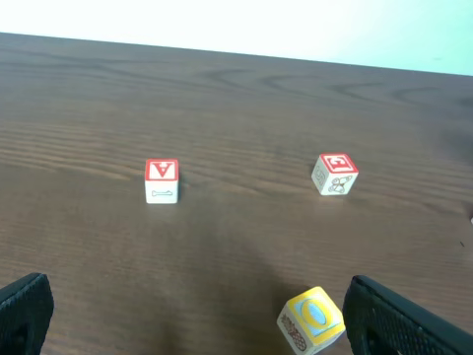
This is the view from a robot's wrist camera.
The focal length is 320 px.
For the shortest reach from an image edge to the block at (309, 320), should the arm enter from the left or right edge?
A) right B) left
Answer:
A)
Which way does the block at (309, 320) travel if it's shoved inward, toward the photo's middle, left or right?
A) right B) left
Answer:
B)
